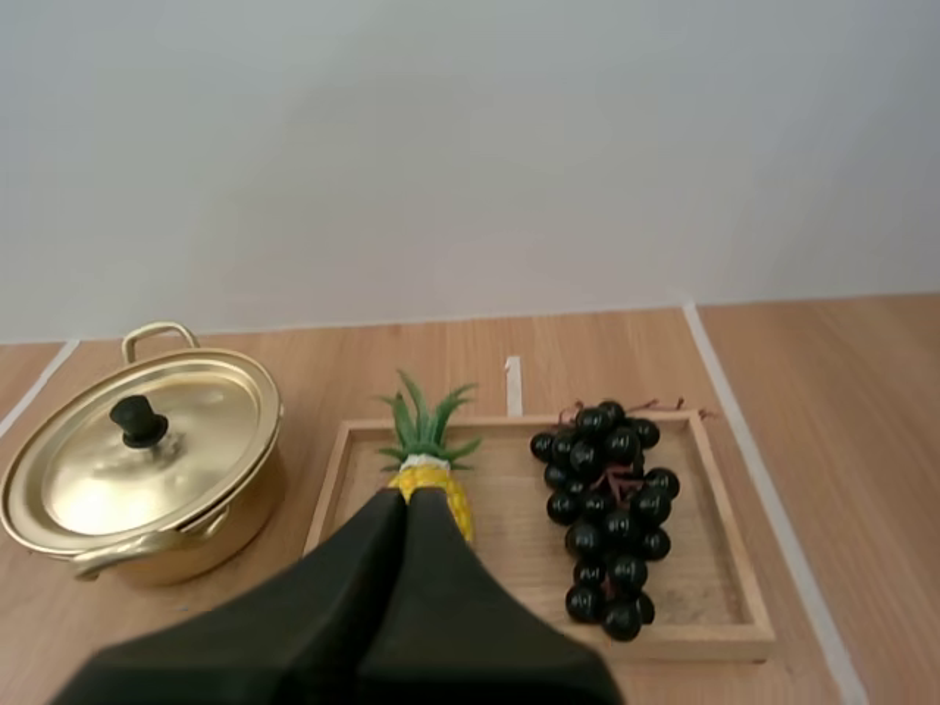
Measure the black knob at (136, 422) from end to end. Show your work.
Physical size ≈ 3.5 cm
Endpoints: (117, 402), (157, 443)
Size in pixels = √((157 − 117)² + (443 − 402)²) = 57 px
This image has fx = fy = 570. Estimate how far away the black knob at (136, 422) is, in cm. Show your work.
Depth = focal length × physical size ÷ size in pixels = 570 × 3.5 ÷ 57 = 35.0 cm
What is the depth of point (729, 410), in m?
0.435
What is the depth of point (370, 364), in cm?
51.3
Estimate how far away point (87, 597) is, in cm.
36.5
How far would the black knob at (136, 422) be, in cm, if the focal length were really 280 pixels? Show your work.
Depth = focal length × physical size ÷ size in pixels = 280 × 3.5 ÷ 57 = 17.2 cm
